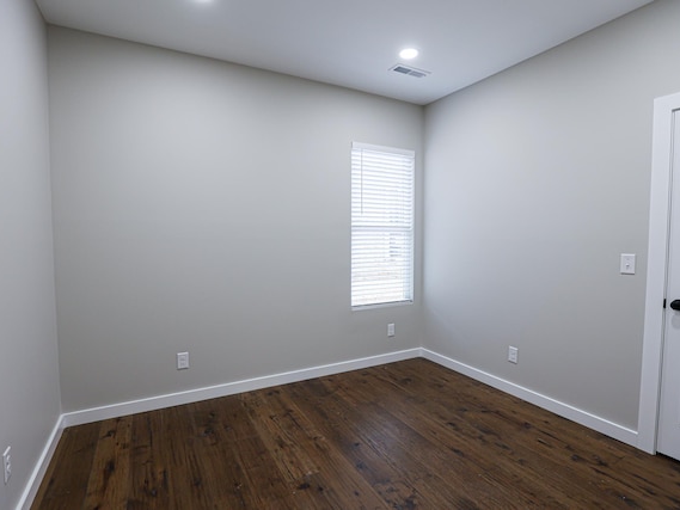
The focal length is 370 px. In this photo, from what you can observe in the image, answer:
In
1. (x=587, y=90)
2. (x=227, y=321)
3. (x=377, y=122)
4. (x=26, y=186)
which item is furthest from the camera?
(x=377, y=122)

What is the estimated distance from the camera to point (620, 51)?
2399 millimetres

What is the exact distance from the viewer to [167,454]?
7.74ft

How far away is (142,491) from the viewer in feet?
6.66

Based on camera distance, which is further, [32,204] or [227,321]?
[227,321]

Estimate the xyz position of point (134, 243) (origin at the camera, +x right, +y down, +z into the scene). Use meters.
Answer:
(-1.54, -0.09, 2.83)

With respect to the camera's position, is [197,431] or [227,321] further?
[227,321]

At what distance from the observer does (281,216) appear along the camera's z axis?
337cm

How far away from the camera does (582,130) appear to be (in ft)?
8.62

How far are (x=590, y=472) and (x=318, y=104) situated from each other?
342cm

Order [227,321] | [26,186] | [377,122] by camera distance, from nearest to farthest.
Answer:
[26,186], [227,321], [377,122]

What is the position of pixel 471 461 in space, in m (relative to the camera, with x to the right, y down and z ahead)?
(0.80, 1.26, 2.25)

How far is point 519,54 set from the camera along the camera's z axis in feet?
9.52

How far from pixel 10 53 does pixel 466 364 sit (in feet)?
13.0

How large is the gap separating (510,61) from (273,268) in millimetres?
2643

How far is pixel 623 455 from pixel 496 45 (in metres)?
2.91

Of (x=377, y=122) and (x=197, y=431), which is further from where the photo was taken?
(x=377, y=122)

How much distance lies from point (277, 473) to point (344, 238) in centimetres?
212

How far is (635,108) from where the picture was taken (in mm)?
2343

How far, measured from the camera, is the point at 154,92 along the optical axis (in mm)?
2859

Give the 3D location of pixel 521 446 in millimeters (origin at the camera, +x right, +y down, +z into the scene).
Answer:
(1182, 1243, 2405)

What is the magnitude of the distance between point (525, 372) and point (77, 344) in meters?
3.45

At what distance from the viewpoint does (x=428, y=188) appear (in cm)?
407
